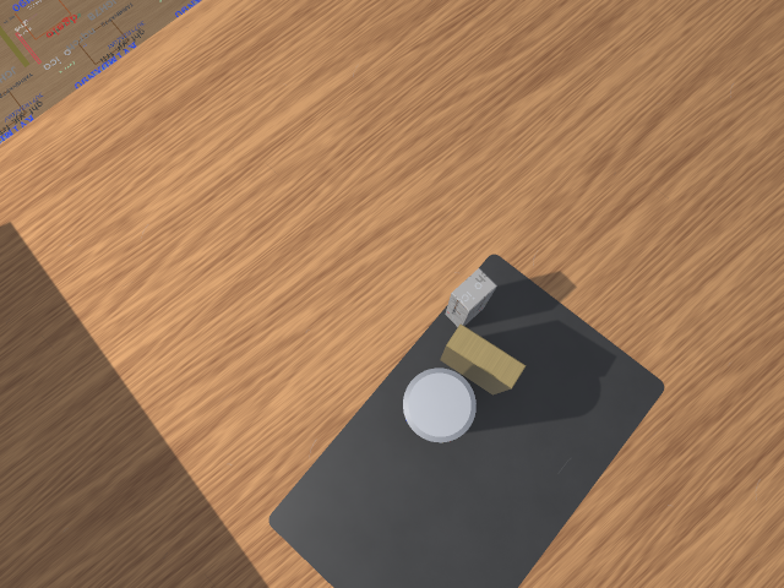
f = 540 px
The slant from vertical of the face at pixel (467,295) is 89°.
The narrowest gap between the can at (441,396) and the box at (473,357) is 16 mm.
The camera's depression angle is 77°.
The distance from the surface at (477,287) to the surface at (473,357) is 61 mm.
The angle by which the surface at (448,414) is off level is 0°.
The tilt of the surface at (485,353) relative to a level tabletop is 0°.
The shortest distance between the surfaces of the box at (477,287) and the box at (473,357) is 15 mm.
